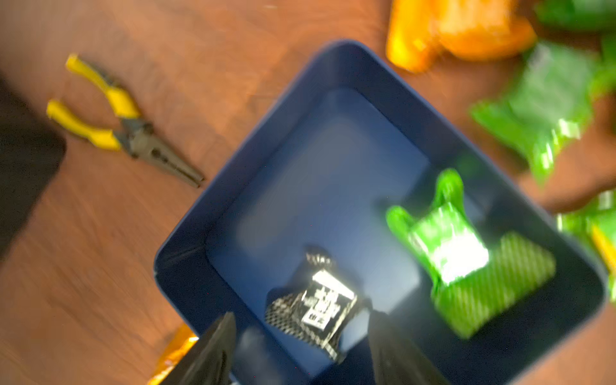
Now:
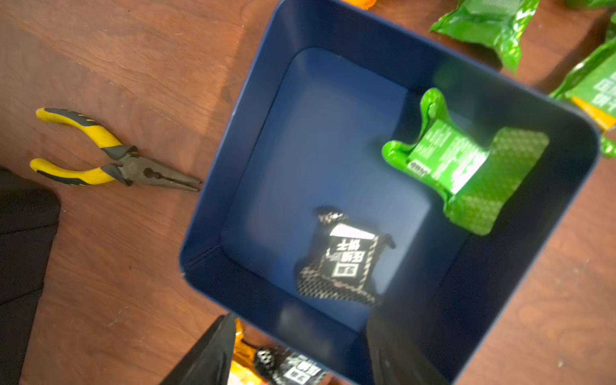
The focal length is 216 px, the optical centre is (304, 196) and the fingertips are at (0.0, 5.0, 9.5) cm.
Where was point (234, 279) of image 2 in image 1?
[205, 287]
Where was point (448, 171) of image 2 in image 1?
[446, 258]
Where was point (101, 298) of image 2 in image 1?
[77, 255]
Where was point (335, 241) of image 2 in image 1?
[315, 285]
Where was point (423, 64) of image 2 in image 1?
[448, 145]
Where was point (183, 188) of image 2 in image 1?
[185, 179]
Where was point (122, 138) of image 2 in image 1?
[142, 111]
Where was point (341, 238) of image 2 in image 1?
[321, 286]
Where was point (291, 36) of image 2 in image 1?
[329, 73]
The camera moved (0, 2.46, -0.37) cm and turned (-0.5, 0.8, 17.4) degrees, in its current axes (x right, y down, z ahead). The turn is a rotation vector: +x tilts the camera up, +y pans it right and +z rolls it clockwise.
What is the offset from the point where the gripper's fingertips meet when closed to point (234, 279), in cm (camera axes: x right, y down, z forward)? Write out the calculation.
Match in image 1: (205, 287)
Lens distortion: small
Without the rotation = (205, 287) rotated by (0.5, -0.8, -17.4) degrees = (233, 311)
Disparity in y = 311 - 279 = 32 px
Pixels from centre = 311 - 196 = 115 px
Depth = (focal length · move down - pixels from centre · move ahead) / disparity = (216 · 2.46 - 115 · (-0.37)) / 32 = (531.36 - (-42.55)) / 32 = 573.91 / 32 = 17.9 cm
Right of the camera ≈ -5.8 cm
Down from the camera ≈ 6.4 cm
From the fingertips = (right, down, depth) - fingertips = (-5.8, 6.4, 17.9) - (0.0, 5.0, 9.5) = (-5.8, 1.4, 8.4) cm
Is that point where the fingertips would close? no
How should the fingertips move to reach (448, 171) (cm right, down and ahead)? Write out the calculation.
Match in image 1: (446, 258)
Lens distortion: small, but non-square pixels can throw off triangulation
Depth ≈ 15.3 cm
Right of the camera = (x - centre x) · depth / focal length = (448 - 304) · 15.3 / 216 = 10.2 cm
Down from the camera = (y - centre y) · depth / focal length = (171 - 196) · 15.3 / 216 = -1.8 cm
From the fingertips = (right, down, depth) - fingertips = (10.2, -1.8, 15.3) - (0.0, 5.0, 9.5) = (10.2, -6.8, 5.8) cm
Is that point where the fingertips would close? no
